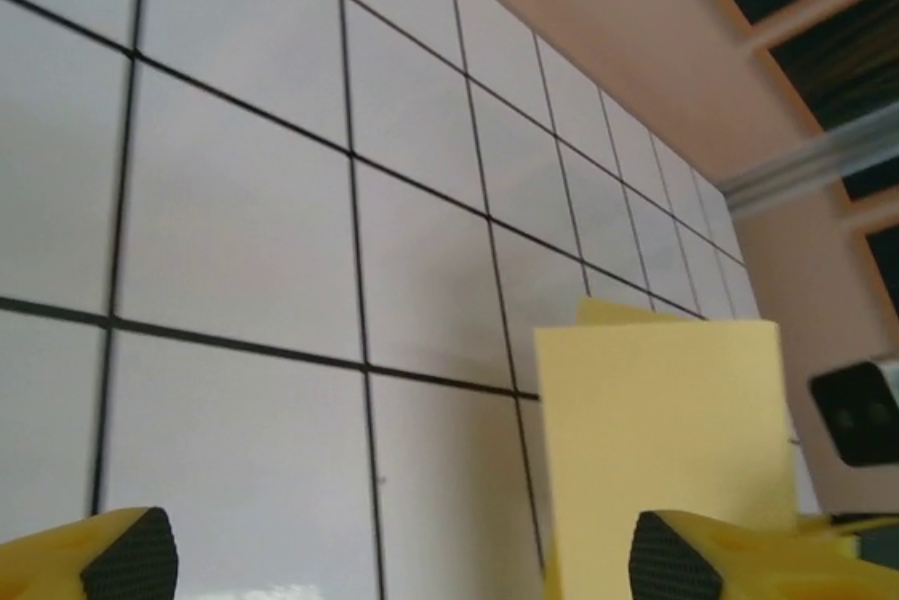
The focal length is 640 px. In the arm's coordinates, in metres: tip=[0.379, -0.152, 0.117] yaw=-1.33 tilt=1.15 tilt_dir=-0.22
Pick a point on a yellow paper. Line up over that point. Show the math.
Yellow paper: pixel (664, 415)
Spot straight below the gripper: (108, 584)
Offset right in the picture ≈ 0.156 m
Offset up in the picture ≈ 0.062 m
Picture right, in the arm's axes = (cos(yaw), sin(yaw)) = (cos(-1.33), sin(-1.33)) = (0.238, -0.971)
Picture up, in the arm's axes = (-sin(yaw), cos(yaw)) = (0.971, 0.238)
Move = offset right × picture right + offset up × picture up = 0.156 × (0.238, -0.971) + 0.062 × (0.971, 0.238) = (0.097, -0.137) m
New position = tip + move = (0.379, -0.152) + (0.097, -0.137) = (0.476, -0.289) m
Length of the move = √(0.097² + (-0.137)²) = 0.168 m
Lined up to begin with (within 0.02 m)? 0.168 ≥ 0.02, so no
